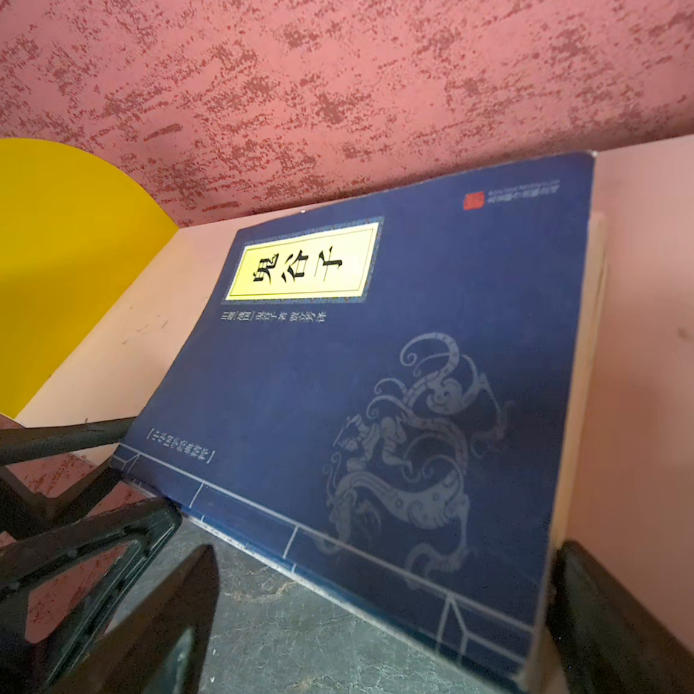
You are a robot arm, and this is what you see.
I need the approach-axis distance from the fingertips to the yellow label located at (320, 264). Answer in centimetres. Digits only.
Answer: 11.1
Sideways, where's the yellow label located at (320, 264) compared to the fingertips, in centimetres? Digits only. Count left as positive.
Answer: 2.8
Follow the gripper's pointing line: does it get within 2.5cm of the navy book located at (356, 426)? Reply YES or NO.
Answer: YES.
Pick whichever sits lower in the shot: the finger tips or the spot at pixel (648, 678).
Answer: The spot at pixel (648, 678).
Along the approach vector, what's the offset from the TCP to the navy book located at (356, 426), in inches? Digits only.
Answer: 1.6
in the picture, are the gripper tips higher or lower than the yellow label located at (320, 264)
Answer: Lower.
